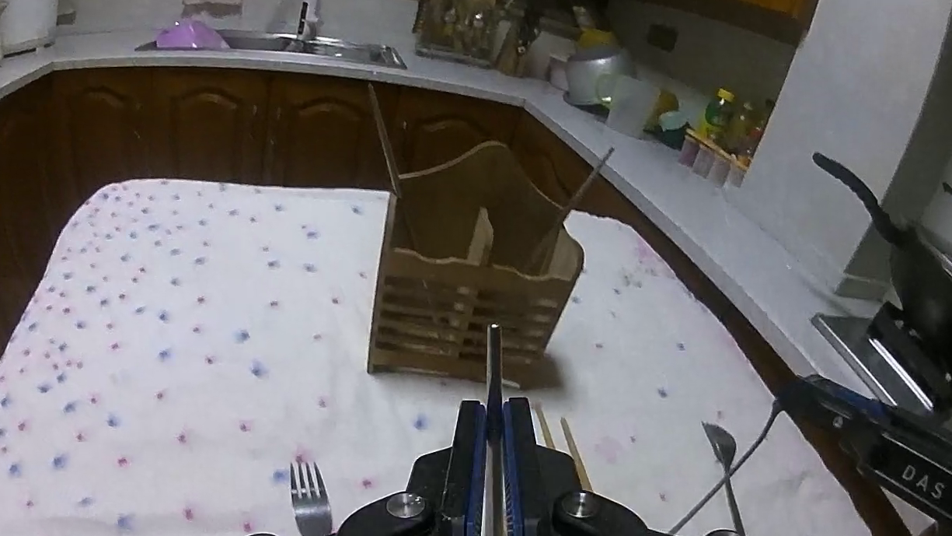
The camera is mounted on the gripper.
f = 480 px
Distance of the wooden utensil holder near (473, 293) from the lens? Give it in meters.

0.349 meters

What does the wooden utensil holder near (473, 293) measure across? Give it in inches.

5.7 inches

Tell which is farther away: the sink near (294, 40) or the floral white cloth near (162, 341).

The sink

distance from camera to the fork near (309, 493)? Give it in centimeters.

27.2 centimeters

